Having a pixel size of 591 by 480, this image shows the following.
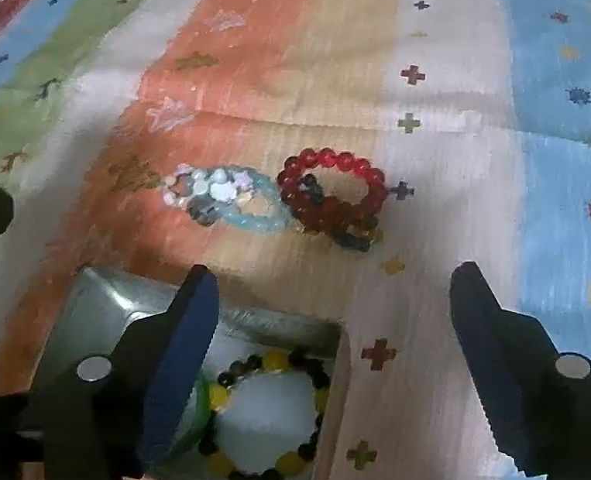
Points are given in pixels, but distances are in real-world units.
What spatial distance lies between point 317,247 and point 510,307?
0.404ft

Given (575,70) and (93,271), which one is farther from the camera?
(575,70)

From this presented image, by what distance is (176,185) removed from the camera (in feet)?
1.079

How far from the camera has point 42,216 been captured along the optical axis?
12.69 inches

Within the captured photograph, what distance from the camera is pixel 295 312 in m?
0.278

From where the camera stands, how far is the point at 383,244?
0.292m

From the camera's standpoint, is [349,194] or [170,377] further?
[349,194]

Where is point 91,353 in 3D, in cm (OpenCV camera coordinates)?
(-11.2, 6.5, 24.1)

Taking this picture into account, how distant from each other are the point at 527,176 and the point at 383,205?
0.331 ft

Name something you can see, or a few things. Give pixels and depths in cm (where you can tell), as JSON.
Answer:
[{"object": "black-and-yellow bead bracelet", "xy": [266, 421]}, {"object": "red bead bracelet", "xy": [336, 189]}, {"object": "tin", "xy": [321, 429]}, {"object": "green bangle", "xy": [202, 409]}, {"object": "striped cloth", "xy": [576, 119], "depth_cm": 31.3}]

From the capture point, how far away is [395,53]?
1.225 feet

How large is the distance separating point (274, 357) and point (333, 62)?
24.7 cm

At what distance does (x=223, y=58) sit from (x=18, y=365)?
0.977 feet

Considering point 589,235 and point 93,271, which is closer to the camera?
point 93,271

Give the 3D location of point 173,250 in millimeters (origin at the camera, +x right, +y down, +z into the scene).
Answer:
(-79, 8, 304)

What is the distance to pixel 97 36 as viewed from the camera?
43.1cm

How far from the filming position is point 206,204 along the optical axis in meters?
0.319

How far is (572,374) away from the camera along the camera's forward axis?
74mm
